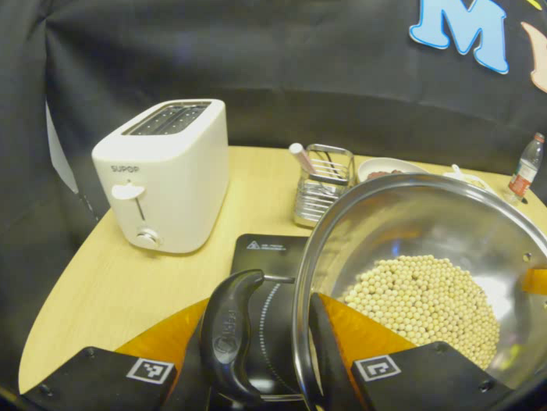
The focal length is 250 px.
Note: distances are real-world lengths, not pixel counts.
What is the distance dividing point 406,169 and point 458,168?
210mm

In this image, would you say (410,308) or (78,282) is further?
(78,282)

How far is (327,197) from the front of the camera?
0.366 meters

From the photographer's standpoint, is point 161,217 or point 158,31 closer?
point 161,217

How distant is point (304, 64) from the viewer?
44.0 cm

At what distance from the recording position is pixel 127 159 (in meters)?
0.220

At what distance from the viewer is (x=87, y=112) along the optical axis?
46.5cm

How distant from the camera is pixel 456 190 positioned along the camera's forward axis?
206 mm

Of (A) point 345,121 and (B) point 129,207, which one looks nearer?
(B) point 129,207

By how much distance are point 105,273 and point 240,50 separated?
51.5 centimetres

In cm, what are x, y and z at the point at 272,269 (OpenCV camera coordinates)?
(0.0, 7.9, 26.6)

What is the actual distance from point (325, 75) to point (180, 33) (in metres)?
0.324

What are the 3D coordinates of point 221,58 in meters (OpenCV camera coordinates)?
(-0.104, -0.342, 0.422)

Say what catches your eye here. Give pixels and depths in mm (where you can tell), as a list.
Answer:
- pot [424, 273]: 214 mm
- white toaster [162, 176]: 236 mm
- black glass induction cooktop [268, 258]
- wire basket [322, 187]

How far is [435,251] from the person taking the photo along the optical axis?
232 mm

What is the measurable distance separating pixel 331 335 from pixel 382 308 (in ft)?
0.394

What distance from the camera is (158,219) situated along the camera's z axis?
27.7 centimetres

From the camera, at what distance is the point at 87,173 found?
595 mm
